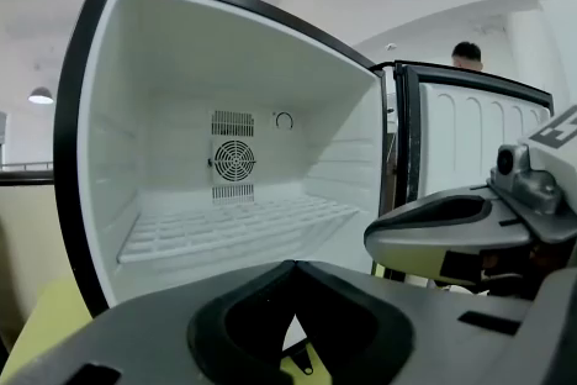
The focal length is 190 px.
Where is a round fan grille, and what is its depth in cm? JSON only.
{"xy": [234, 161], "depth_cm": 35.6}
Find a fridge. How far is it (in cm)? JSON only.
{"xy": [221, 131], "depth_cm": 34.1}
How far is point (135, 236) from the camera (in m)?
0.171
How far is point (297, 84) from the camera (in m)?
0.308
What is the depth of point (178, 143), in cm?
29.5
